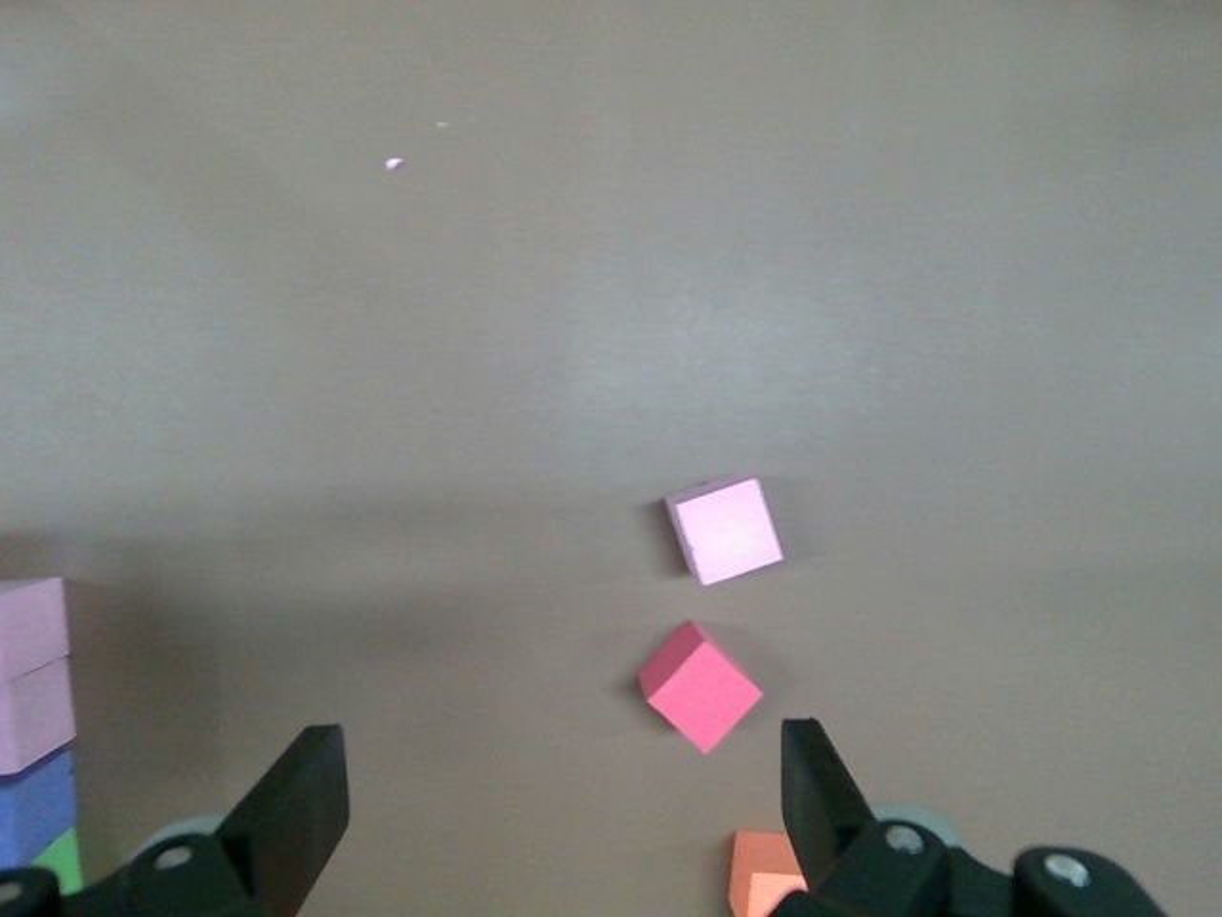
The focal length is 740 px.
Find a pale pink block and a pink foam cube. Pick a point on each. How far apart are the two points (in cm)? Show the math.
Pale pink block: at (35, 702), depth ≈ 51.4 cm
Pink foam cube: at (694, 682), depth ≈ 51.8 cm
Gap across the image ≈ 46.2 cm
Depth gap = 51.8 − 51.4 = 0.4 cm
Distance = √(gap across the image² + depth gap²) = √(46.2² + 0.4²) = 46.2 cm
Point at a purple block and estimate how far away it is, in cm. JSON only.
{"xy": [35, 797], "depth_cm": 51.8}
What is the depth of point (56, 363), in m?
0.535
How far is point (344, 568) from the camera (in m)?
0.558
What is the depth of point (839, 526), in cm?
57.8
